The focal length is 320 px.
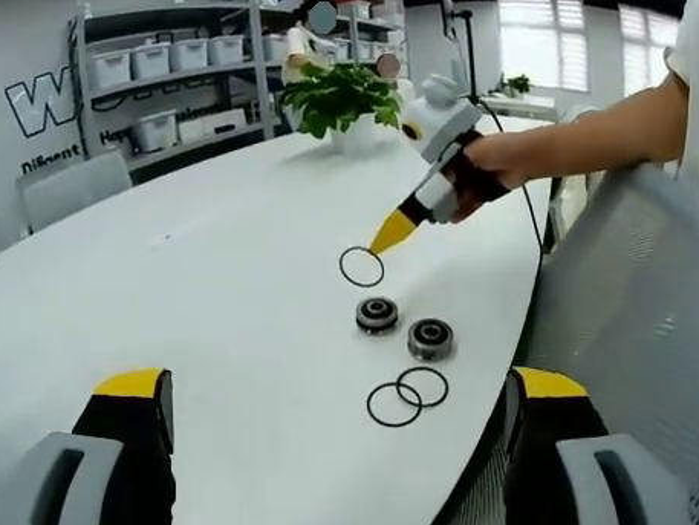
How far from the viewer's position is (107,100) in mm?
1704

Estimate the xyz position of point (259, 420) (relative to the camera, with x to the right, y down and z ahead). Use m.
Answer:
(-0.073, 0.131, 0.237)

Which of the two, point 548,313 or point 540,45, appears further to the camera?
point 540,45

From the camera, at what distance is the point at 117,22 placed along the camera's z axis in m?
1.32

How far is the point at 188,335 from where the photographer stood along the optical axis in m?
0.33

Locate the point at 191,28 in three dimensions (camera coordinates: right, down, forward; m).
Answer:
(-1.450, -2.059, 2.089)

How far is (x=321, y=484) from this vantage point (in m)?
0.19

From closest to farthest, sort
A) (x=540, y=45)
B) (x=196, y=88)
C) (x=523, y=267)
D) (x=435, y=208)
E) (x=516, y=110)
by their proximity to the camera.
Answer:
1. (x=435, y=208)
2. (x=523, y=267)
3. (x=196, y=88)
4. (x=516, y=110)
5. (x=540, y=45)

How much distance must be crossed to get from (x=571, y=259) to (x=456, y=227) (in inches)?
8.20

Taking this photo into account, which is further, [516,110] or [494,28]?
[494,28]

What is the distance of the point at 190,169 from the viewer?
41.72 inches

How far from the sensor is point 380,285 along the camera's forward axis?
0.39 metres

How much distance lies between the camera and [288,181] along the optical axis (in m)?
0.79

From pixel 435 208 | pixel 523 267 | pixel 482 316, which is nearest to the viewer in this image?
pixel 435 208

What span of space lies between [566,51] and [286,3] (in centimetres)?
440.9

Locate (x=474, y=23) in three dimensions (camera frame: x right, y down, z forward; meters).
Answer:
(2.226, -4.093, 4.192)

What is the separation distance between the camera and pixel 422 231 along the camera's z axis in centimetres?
49.4

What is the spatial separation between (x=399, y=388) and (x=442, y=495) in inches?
4.10

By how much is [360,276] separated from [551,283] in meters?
0.24

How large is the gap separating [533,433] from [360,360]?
22.7 centimetres

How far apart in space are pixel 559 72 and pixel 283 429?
5930 millimetres

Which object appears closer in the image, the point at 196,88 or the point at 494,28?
the point at 196,88

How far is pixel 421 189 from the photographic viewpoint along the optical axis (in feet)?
0.93
